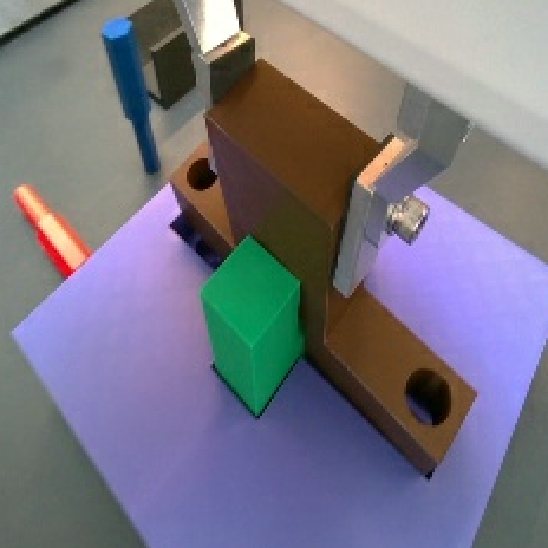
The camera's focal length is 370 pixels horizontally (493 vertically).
The spot at pixel [15, 22] lies at roughly 44.4 centimetres from the camera.
Of the pair the spot at pixel [343, 291] and the spot at pixel [116, 244], the one farther out is the spot at pixel [116, 244].
Weighing the spot at pixel [353, 201] against the spot at pixel [190, 100] for camera distance, the nearer is the spot at pixel [353, 201].
